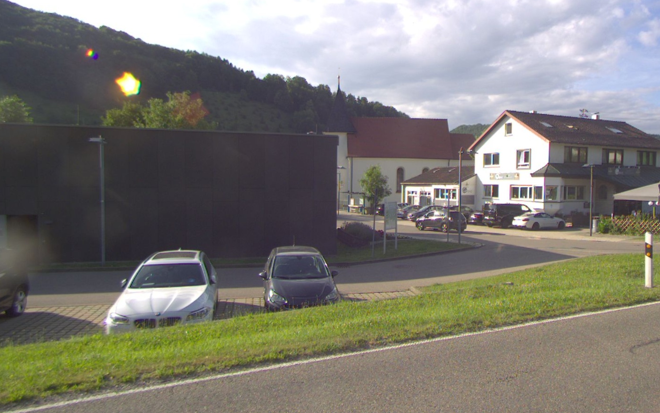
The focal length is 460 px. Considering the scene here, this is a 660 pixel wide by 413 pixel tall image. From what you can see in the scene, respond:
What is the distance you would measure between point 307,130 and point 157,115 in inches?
1657

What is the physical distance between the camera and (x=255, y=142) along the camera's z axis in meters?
22.2

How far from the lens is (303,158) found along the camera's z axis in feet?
74.4

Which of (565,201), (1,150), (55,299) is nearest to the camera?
(55,299)

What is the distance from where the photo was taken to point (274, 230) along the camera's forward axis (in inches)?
888

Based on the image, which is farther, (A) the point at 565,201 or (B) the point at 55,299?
(A) the point at 565,201

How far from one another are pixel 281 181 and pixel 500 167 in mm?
28222

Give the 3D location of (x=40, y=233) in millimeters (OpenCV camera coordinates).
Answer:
(-12173, 1120, 21073)

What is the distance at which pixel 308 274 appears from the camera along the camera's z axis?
36.1ft

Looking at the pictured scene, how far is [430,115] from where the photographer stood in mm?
74707

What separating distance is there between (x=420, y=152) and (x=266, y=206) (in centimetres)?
5162

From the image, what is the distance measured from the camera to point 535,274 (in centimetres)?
1360

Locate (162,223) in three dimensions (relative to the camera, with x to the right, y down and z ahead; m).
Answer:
(-7.47, 0.75, 21.76)

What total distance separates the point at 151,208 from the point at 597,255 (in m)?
18.6

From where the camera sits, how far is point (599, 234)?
27.6 m

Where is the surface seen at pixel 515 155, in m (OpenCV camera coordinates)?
(17.26, -4.54, 41.56)

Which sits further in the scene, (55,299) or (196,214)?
(196,214)

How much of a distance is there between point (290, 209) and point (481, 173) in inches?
1161

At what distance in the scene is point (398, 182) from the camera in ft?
234

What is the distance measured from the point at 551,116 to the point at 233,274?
37.8 meters

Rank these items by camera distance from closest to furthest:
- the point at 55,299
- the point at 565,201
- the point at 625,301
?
the point at 625,301 → the point at 55,299 → the point at 565,201

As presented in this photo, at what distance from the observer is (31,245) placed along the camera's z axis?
23609 mm

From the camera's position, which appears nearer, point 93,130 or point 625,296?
point 625,296
